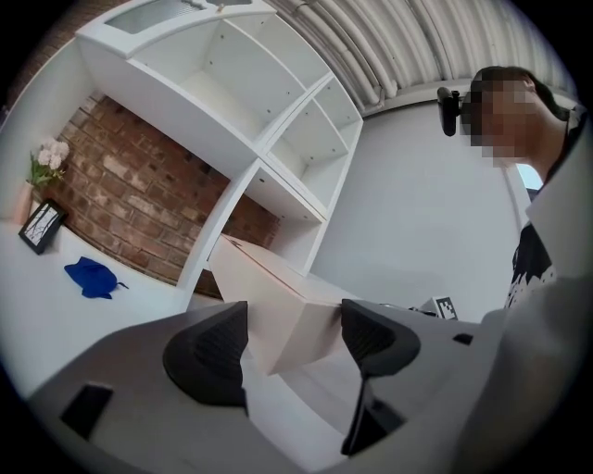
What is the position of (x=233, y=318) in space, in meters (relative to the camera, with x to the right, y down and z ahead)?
(-0.035, 0.046, 0.067)

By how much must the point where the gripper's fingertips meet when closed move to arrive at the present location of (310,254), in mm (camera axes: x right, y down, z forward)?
(37, 3, 313)

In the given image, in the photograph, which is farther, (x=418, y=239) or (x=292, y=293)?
(x=418, y=239)

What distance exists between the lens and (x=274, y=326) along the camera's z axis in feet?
0.24

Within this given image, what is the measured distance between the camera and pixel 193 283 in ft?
0.73

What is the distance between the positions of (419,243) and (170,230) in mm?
998

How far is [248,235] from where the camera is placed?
613 millimetres

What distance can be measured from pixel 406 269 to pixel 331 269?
36.5 centimetres

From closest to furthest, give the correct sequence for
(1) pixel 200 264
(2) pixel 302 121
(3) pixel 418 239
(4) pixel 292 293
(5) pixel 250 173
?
(4) pixel 292 293 < (1) pixel 200 264 < (5) pixel 250 173 < (2) pixel 302 121 < (3) pixel 418 239

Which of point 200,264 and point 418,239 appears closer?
point 200,264

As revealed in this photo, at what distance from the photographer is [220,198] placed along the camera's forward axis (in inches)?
15.94

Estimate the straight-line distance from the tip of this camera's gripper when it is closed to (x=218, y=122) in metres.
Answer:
0.34

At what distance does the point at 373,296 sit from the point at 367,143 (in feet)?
3.87

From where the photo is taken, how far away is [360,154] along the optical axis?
98.5 cm

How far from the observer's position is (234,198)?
0.26m

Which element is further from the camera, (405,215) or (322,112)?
(405,215)

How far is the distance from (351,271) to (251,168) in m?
0.62

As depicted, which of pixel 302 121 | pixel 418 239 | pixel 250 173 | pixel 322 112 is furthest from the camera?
pixel 418 239

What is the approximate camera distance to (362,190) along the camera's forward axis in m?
0.83

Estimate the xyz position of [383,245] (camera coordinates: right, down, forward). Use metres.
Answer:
(0.417, 0.048, 0.606)

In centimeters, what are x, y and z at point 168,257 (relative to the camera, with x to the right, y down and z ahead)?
(-46.5, 8.0, 40.1)

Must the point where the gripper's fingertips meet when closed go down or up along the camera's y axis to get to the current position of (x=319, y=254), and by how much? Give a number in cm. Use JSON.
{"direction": "down", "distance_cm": 5.7}

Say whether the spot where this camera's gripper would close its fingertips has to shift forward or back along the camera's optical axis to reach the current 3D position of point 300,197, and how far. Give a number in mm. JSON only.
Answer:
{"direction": "forward", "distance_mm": 261}

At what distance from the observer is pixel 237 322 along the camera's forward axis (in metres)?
0.07

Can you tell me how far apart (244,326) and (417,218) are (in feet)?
2.56

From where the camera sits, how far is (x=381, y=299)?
512 mm

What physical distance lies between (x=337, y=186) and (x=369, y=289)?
46.2 cm
